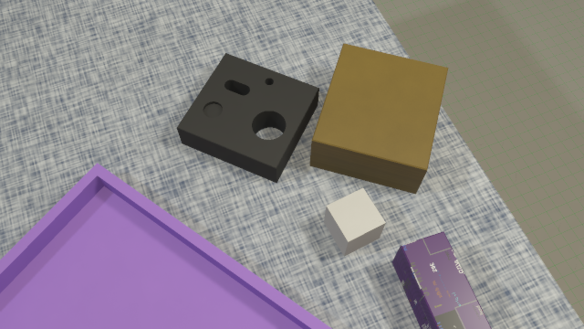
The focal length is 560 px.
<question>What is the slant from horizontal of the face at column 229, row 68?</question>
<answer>0°</answer>
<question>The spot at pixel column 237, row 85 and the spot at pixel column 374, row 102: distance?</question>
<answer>115 mm</answer>
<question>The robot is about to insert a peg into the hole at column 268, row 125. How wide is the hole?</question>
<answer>27 mm</answer>
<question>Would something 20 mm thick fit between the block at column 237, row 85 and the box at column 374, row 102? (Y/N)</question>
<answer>N</answer>
